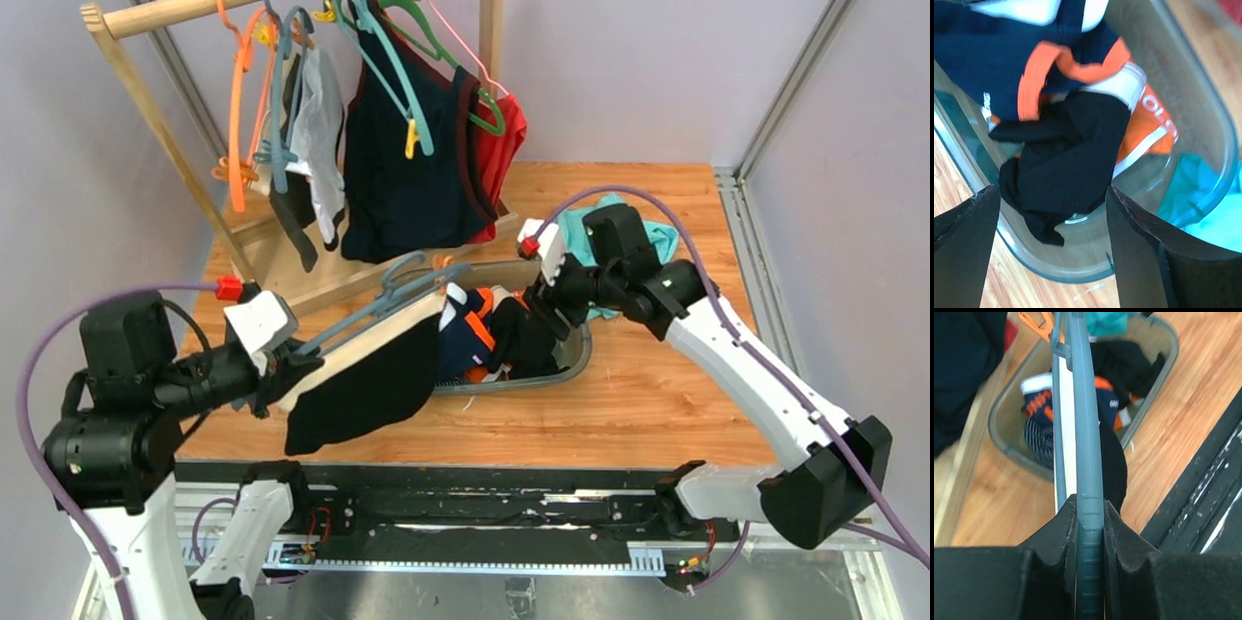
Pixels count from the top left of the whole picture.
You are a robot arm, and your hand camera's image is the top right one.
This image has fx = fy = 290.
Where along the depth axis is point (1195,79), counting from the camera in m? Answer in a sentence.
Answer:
It's roughly 0.297 m from the lens.
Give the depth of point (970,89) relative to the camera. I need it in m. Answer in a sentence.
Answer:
Point (970,89) sits about 0.261 m away.
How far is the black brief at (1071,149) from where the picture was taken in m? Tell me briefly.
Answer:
Around 0.249 m.
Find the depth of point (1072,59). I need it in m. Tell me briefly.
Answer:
Close to 0.261 m.
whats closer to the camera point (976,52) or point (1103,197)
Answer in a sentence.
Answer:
That would be point (976,52).
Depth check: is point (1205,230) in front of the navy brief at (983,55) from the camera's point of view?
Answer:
No
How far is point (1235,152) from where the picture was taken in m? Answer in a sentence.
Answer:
It's about 0.293 m away.
